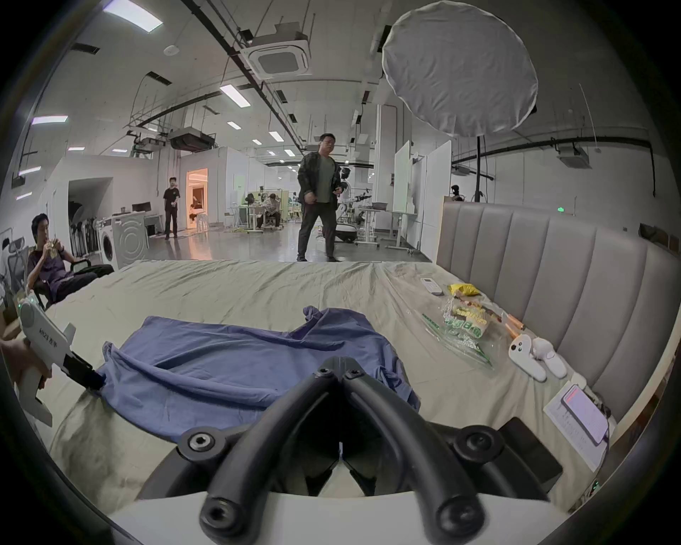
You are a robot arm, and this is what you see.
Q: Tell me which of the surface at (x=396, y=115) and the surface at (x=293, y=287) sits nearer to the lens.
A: surface at (x=293, y=287)
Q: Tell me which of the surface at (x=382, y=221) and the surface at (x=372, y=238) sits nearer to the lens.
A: surface at (x=372, y=238)
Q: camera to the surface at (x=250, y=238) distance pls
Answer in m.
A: 4.50
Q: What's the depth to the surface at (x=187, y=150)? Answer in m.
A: 4.75
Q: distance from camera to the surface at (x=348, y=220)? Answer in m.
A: 4.51
